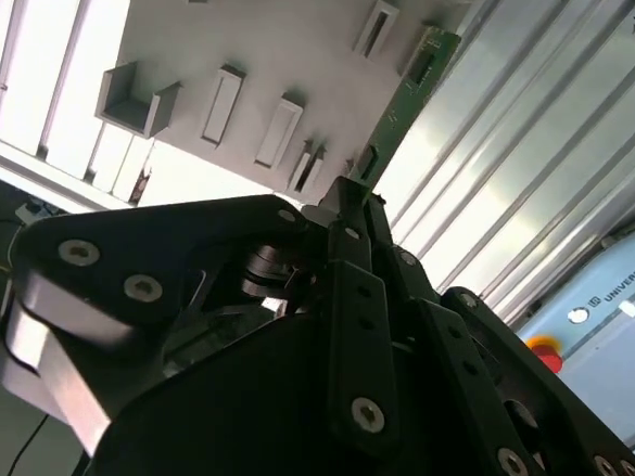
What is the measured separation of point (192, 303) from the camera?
0.097 m

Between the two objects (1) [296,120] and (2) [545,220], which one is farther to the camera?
(2) [545,220]

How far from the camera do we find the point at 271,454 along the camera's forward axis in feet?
0.203

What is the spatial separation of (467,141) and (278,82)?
15.2cm

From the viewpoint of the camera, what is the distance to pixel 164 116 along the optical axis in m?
0.309

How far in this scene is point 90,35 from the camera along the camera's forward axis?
30.5 cm

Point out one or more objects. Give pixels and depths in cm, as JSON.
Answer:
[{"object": "green stick", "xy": [413, 88], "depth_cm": 15.9}]

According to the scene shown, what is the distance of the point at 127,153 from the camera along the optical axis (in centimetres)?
34.9

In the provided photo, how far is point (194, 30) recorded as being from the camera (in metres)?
0.293

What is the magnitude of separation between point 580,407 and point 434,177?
0.271 metres

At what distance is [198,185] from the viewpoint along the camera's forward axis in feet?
1.183

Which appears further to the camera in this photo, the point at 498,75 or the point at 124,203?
the point at 124,203

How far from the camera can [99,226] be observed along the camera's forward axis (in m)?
0.083

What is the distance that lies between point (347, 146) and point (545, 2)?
0.166 meters

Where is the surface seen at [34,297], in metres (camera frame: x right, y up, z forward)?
(-0.047, -0.010, 0.071)

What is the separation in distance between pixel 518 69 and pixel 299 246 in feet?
0.889

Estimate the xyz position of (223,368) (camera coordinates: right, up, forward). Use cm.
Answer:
(-1.6, -2.1, 7.2)

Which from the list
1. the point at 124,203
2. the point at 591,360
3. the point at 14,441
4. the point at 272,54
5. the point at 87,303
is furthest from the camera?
the point at 14,441
